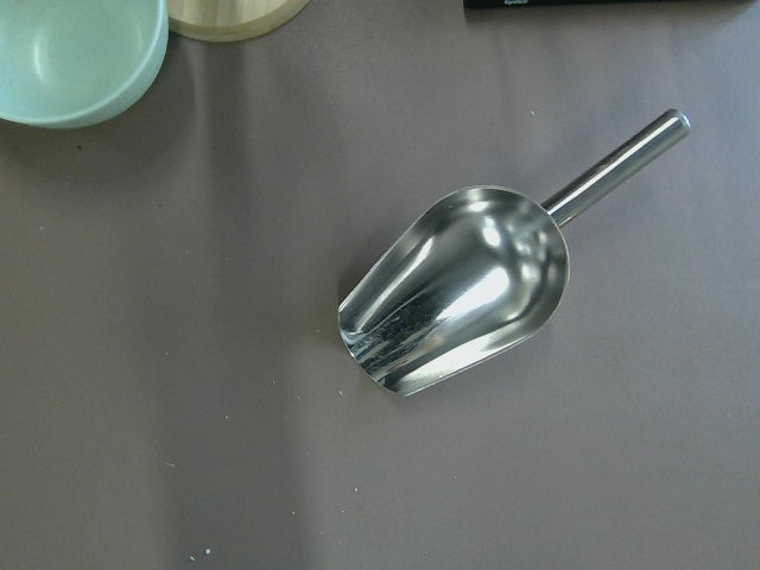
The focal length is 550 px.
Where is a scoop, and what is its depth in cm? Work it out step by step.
Location: (457, 292)
Opposite edges: (474, 188), (564, 287)
Size in pixels = √((564 − 474)² + (287 − 188)²) = 134 px
Real size ≈ 7.9 cm
Depth = focal length × real size ÷ size in pixels = 550 × 7.9 ÷ 134 = 32.4 cm
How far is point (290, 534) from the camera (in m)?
0.352
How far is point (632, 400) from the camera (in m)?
0.360
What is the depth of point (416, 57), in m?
0.366
